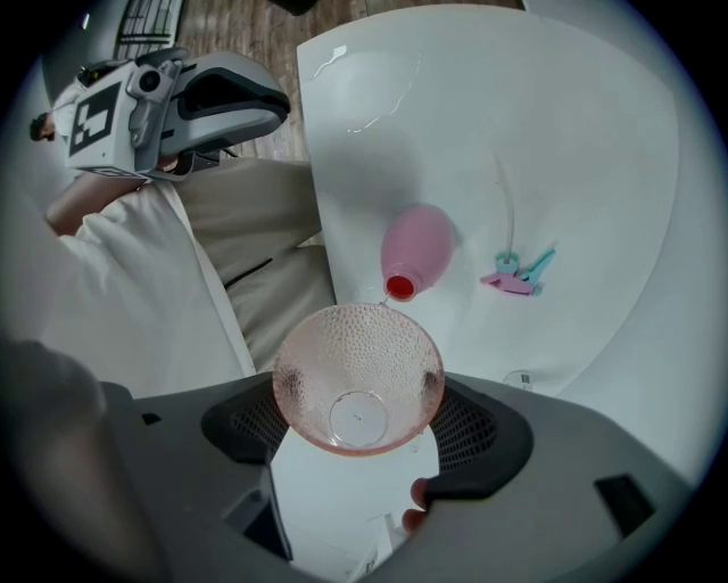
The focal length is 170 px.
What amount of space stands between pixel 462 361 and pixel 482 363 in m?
0.045

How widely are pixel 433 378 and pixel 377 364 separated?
35 millimetres

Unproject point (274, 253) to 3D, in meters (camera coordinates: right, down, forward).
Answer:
(-0.134, -0.056, 0.246)

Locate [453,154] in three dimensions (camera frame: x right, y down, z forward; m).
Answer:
(0.108, -0.160, 0.159)

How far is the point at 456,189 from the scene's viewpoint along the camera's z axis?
0.181 m

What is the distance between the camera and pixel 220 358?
0.585 ft

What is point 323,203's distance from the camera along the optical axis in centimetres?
26.3

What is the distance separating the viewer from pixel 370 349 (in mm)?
95

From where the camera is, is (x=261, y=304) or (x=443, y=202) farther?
(x=261, y=304)

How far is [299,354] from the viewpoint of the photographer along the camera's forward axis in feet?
0.261

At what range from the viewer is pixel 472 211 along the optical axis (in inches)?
7.33

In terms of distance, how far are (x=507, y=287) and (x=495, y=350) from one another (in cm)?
14.9

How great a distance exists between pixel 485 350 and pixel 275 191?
482 millimetres

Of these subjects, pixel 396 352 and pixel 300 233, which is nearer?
pixel 396 352

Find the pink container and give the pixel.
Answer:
(418,243)

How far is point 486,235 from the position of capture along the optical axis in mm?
193

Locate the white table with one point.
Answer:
[569,149]

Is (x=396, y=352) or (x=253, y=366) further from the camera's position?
(x=253, y=366)

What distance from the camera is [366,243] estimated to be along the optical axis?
0.904ft
